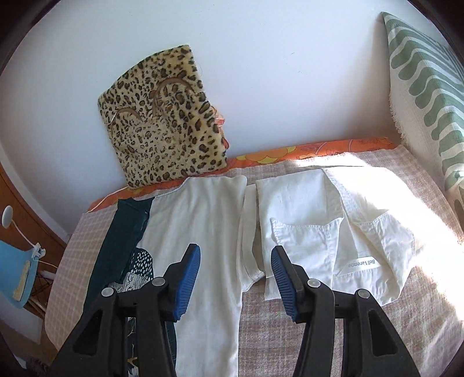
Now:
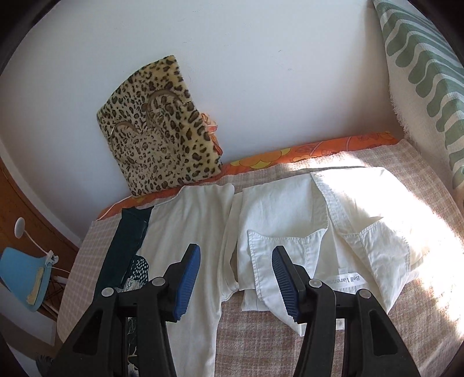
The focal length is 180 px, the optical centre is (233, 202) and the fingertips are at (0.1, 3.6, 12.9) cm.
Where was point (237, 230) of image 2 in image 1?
[257, 219]
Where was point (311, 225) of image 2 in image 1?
[327, 215]
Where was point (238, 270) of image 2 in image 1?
[264, 257]
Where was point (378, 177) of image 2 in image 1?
[382, 175]
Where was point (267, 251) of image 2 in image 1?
[291, 238]
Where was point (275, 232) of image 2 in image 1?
[295, 221]
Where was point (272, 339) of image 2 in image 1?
[297, 326]
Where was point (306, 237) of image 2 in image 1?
[326, 224]
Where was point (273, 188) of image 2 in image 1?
[289, 180]
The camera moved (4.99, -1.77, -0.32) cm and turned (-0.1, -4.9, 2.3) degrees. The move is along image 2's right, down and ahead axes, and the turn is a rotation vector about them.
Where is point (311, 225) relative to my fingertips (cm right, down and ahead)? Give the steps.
Same point in image 1: (327, 215)
Lens distortion: too large to triangulate
Estimated depth ~ 21.8 cm
Right of the camera ~ 10.2 cm
Down from the camera ~ 3.0 cm
From the fingertips = (right, down, depth) - fingertips = (10.2, 3.0, 21.8) - (0.1, 3.6, 12.9) = (10.1, -0.6, 8.9) cm
Between the fingers? no
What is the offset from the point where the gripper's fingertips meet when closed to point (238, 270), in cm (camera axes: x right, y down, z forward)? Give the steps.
Same point in image 1: (264, 257)
Lens distortion: small
Corrected for the turn = (264, 257) rotated by (0.1, 4.9, -2.3) degrees = (282, 256)
Parallax in x = 282 - 238 = 44 px
Pixels from centre = 282 - 233 = 49 px
Depth = (focal length * move right - pixels from centre * move ahead) / parallax = (180 * 4.99 - 49 * (-0.32)) / 44 = (898.2 - (-15.68)) / 44 = 913.88 / 44 = 20.8 cm
Right of the camera ~ 0.6 cm
Down from the camera ~ 8.4 cm
From the fingertips = (right, down, depth) - fingertips = (0.6, 8.4, 20.8) - (0.1, 3.6, 12.9) = (0.5, 4.8, 7.9) cm
Between the fingers? no
